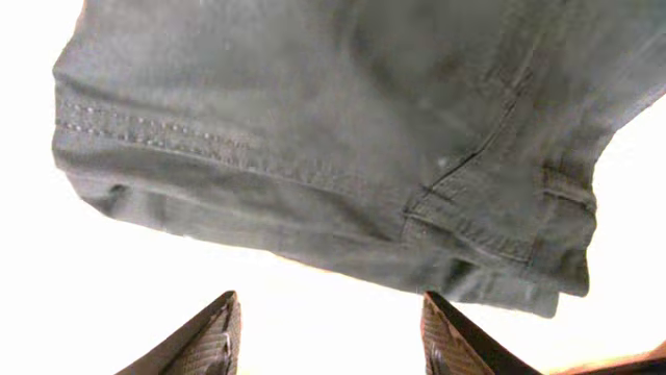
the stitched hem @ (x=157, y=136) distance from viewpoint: 15 centimetres.
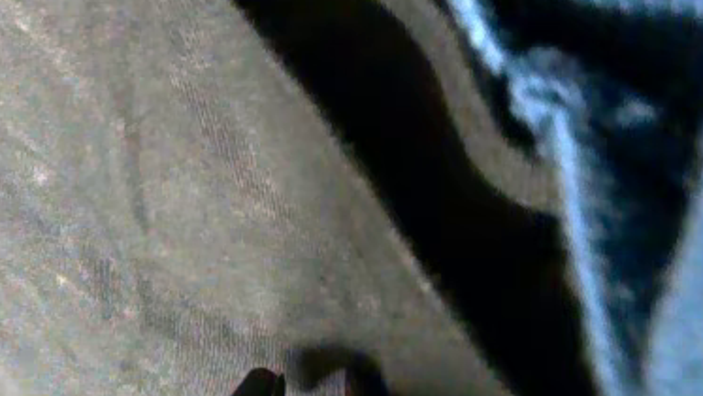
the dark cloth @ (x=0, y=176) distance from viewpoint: 12 centimetres.
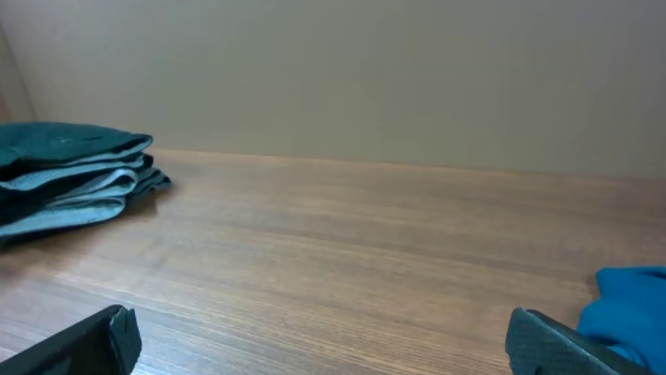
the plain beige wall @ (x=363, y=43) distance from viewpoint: 58 centimetres.
